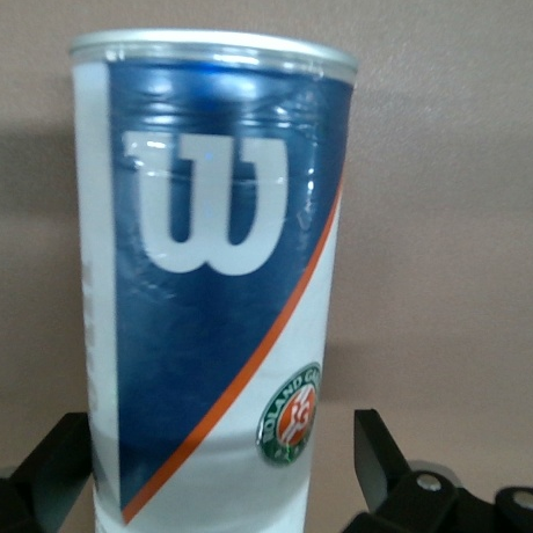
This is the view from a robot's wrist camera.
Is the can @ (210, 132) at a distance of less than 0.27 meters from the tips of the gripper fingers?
yes
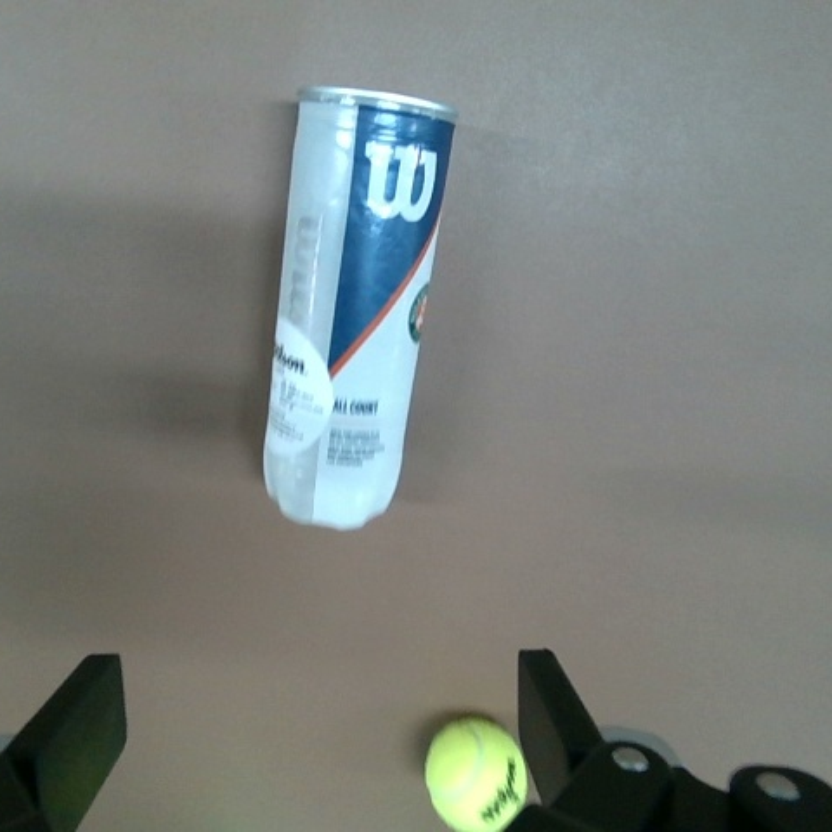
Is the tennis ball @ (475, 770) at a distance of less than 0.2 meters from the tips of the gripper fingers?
no
